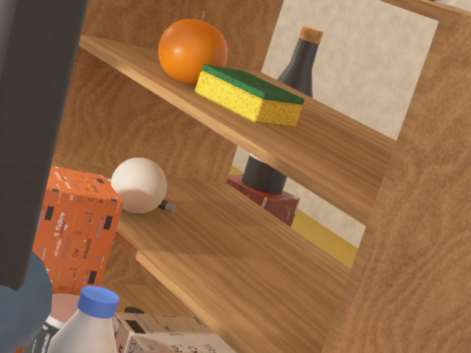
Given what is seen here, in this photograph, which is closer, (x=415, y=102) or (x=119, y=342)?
(x=415, y=102)

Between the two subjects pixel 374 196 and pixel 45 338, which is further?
pixel 45 338

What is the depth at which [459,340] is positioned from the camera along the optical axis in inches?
30.30

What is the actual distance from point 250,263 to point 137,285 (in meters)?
0.293

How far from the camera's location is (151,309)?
1.166 meters

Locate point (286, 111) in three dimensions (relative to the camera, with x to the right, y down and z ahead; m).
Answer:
(0.046, -0.059, 0.892)

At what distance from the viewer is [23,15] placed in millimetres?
622

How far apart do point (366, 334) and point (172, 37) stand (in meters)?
0.365

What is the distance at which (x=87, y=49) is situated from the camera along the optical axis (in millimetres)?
1023

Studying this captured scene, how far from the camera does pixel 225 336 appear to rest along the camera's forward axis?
790 mm

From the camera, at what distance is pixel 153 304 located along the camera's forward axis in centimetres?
118.1

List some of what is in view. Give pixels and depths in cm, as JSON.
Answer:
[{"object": "sponge", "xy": [249, 95], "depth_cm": 87.5}]

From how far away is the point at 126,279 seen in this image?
1.213 meters

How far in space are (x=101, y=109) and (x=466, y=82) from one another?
1.760 ft

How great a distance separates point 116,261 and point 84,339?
43.9cm

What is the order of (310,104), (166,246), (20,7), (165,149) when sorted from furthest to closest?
(165,149)
(310,104)
(166,246)
(20,7)

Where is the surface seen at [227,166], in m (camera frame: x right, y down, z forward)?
(-0.011, -0.012, 1.234)

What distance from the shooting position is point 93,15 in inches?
41.69
